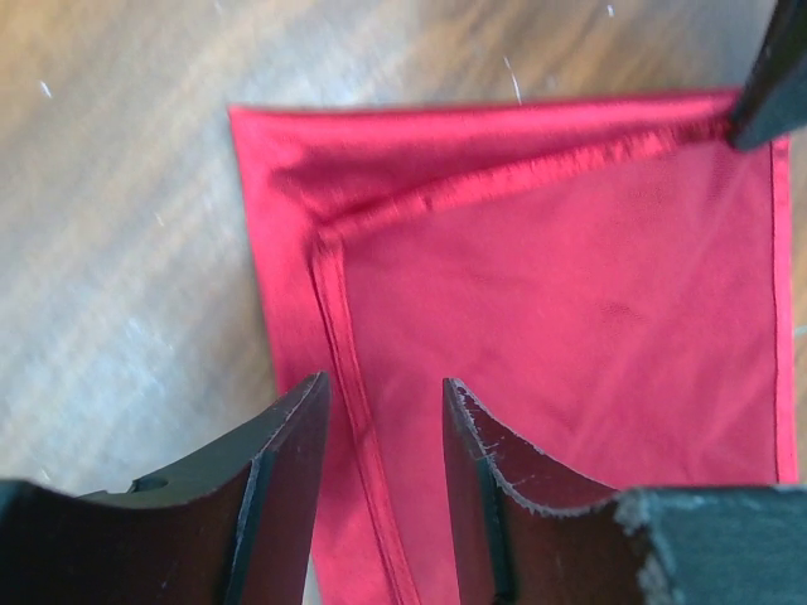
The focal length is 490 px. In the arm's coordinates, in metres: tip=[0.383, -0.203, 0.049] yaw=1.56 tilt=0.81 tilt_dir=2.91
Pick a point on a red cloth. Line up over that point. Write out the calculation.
Red cloth: pixel (578, 259)
Where the gripper would land: (367, 368)
Offset right in the image ≈ 0.088 m
Offset up in the image ≈ 0.042 m
Image right, in the arm's axes = (cos(yaw), sin(yaw)) = (cos(1.56), sin(1.56)) = (0.011, 1.000)
Image up, in the arm's axes = (-sin(yaw), cos(yaw)) = (-1.000, 0.011)
Move = offset right × image right + offset up × image up = 0.088 × (0.011, 1.000) + 0.042 × (-1.000, 0.011) = (-0.041, 0.088) m
New position = tip + move = (0.383, -0.203) + (-0.041, 0.088) = (0.342, -0.115) m
Distance to move = √((-0.041)² + 0.088²) = 0.097 m
Lined up before the move (within 0.02 m)? 0.097 ≥ 0.02, so no
